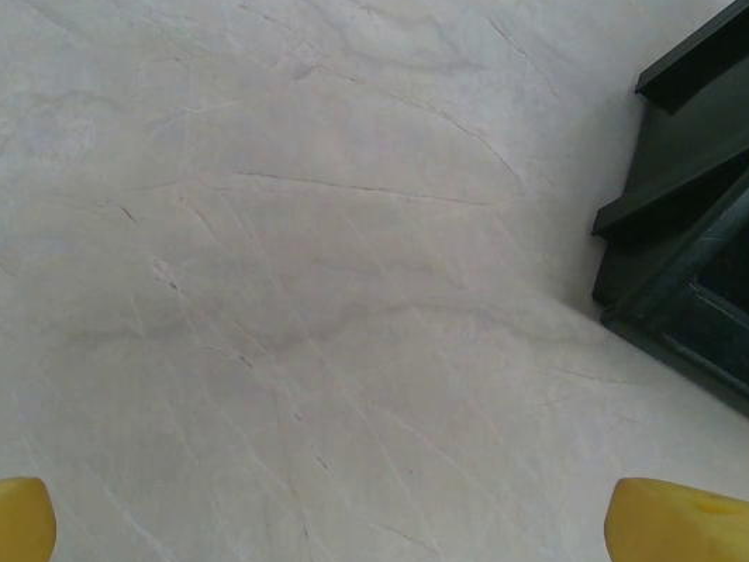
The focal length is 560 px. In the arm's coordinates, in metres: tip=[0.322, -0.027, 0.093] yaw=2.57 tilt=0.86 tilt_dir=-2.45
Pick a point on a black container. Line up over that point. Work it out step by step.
Black container: pixel (691, 273)
Where the gripper would land: (241, 507)
Offset right in the picture ≈ 0.128 m
Offset up in the picture ≈ 0.068 m
Picture right, in the arm's axes = (cos(yaw), sin(yaw)) = (cos(2.57), sin(2.57)) = (-0.841, 0.541)
Picture up, in the arm's axes = (-sin(yaw), cos(yaw)) = (-0.541, -0.841)
Move = offset right × picture right + offset up × picture up = 0.128 × (-0.841, 0.541) + 0.068 × (-0.541, -0.841) = (-0.144, 0.012) m
Target = tip + move = (0.322, -0.027) + (-0.144, 0.012) = (0.178, -0.015) m
Distance to move = √((-0.144)² + 0.012²) = 0.144 m
Lined up before the move (within 0.02 m)? 0.144 ≥ 0.02, so no
